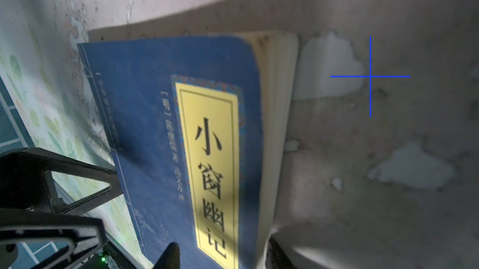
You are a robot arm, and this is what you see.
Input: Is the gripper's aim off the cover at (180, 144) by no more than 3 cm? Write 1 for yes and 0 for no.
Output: 0
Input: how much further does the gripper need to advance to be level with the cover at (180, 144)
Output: The approach depth from the fingertips to the cover at (180, 144) is about 1.0 cm.
